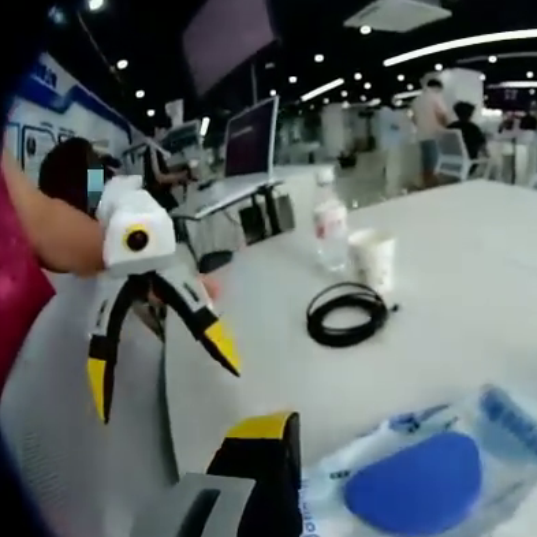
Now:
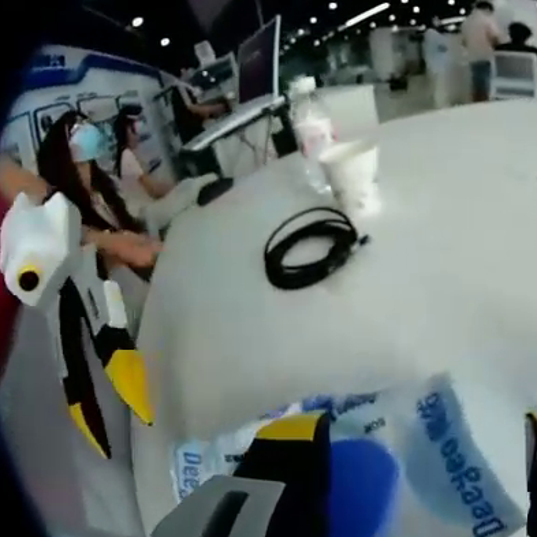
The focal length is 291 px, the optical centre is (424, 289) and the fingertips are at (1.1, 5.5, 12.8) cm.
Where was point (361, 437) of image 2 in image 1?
[443, 432]
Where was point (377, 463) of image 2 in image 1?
[460, 446]
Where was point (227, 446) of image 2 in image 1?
[330, 465]
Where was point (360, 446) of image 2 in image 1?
[443, 438]
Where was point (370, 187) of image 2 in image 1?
[389, 267]
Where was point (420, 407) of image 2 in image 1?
[481, 403]
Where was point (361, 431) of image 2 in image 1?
[442, 428]
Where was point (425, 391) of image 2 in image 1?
[482, 393]
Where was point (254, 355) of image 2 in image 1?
[326, 397]
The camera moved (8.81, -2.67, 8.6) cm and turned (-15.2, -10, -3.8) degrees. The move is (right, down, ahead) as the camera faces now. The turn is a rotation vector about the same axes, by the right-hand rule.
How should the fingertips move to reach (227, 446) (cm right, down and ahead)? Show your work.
In image 1: (330, 465)
Lens distortion: too large to triangulate
Depth ≈ 14.2 cm
Right of the camera ≈ -13.4 cm
Down from the camera ≈ 10.7 cm
Offset = (right, down, depth) − fingertips = (-13.4, 10.7, 14.2) − (1.1, 5.5, 12.8) = (-14.5, 5.2, 1.4) cm
Between the fingers? no
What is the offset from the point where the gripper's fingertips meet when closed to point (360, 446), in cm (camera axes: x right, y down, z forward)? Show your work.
In image 1: (443, 438)
Lens distortion: too large to triangulate
Depth ≈ 14.5 cm
Right of the camera ≈ -3.6 cm
Down from the camera ≈ 8.9 cm
Offset = (right, down, depth) − fingertips = (-3.6, 8.9, 14.5) − (1.1, 5.5, 12.8) = (-4.7, 3.4, 1.7) cm
Between the fingers? no
